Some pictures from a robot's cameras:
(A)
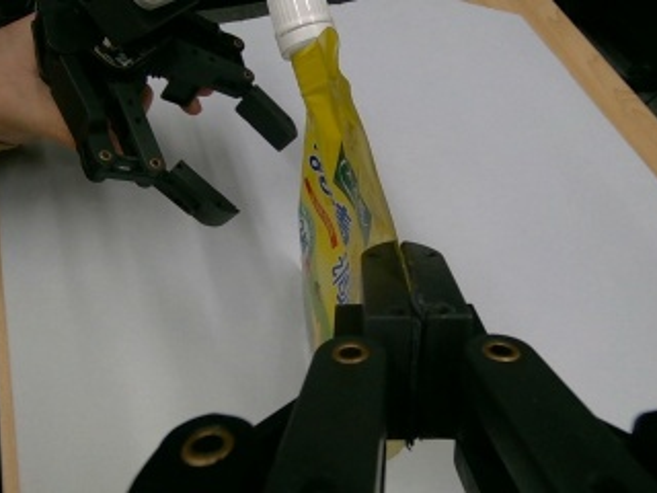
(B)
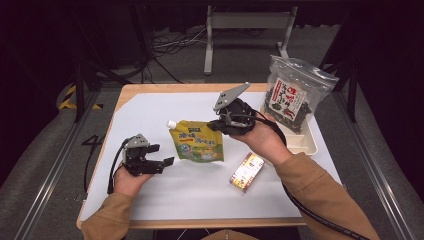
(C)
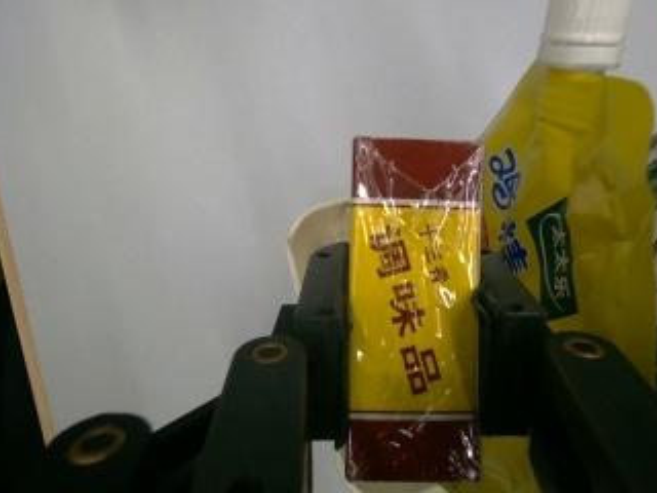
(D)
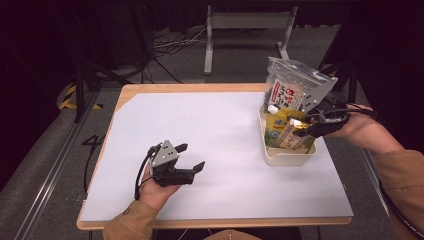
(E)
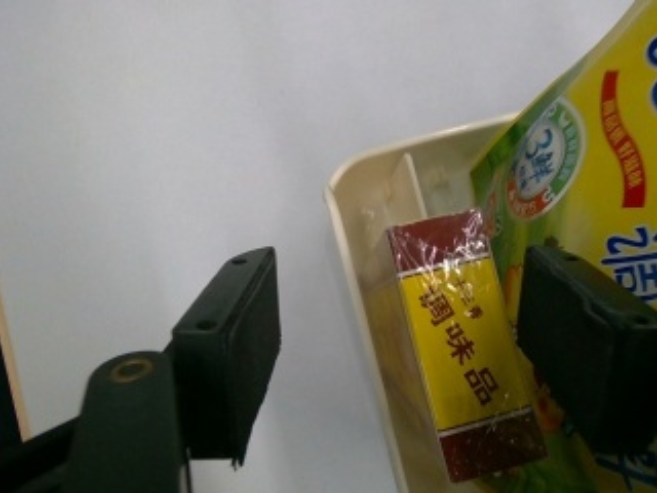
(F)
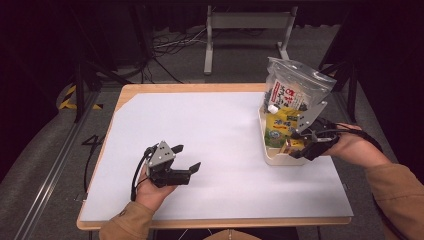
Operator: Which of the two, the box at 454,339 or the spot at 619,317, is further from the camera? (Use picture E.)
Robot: the box at 454,339
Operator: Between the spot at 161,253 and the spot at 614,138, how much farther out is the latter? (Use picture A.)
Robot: approx. 70 millimeters
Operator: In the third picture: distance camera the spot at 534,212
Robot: approx. 134 millimeters
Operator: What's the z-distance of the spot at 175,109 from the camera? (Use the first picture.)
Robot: approx. 374 millimeters
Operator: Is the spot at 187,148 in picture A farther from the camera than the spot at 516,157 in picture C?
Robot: yep
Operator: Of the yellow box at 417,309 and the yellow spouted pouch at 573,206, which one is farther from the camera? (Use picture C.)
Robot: the yellow spouted pouch
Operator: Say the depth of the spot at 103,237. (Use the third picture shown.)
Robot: approx. 283 millimeters
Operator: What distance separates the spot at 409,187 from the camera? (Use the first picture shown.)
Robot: approx. 351 millimeters
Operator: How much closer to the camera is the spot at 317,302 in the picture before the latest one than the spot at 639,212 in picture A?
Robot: 125 millimeters
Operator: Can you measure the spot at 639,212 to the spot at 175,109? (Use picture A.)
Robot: approx. 392 millimeters
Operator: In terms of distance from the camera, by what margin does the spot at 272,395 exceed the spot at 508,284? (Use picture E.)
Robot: approx. 65 millimeters
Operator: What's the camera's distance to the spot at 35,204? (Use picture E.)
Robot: approx. 228 millimeters
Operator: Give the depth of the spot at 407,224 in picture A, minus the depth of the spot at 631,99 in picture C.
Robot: 238 millimeters
